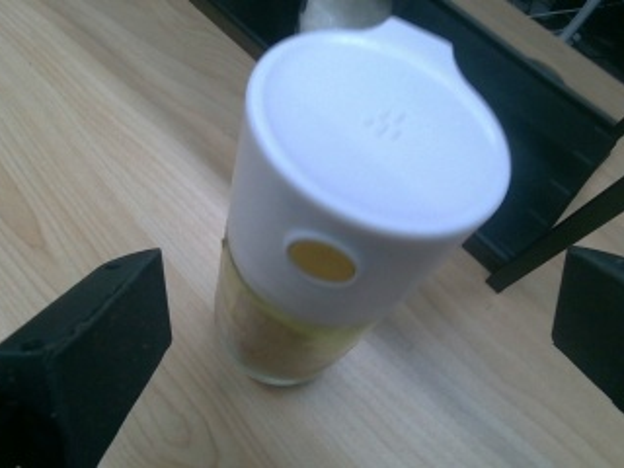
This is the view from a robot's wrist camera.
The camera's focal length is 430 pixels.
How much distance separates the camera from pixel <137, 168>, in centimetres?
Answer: 22.8
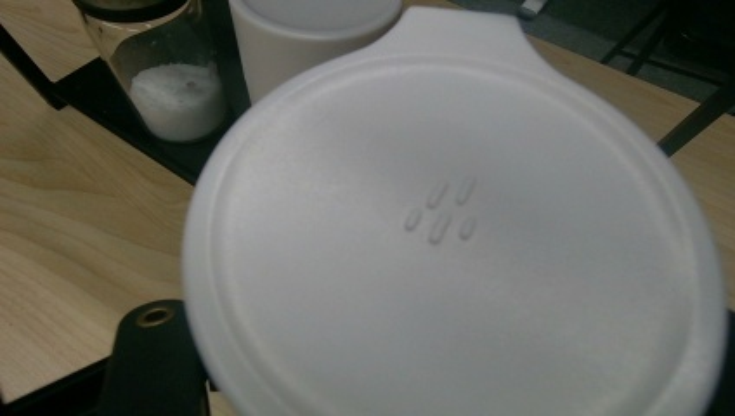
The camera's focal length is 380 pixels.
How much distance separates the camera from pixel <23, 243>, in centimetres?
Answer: 22.6
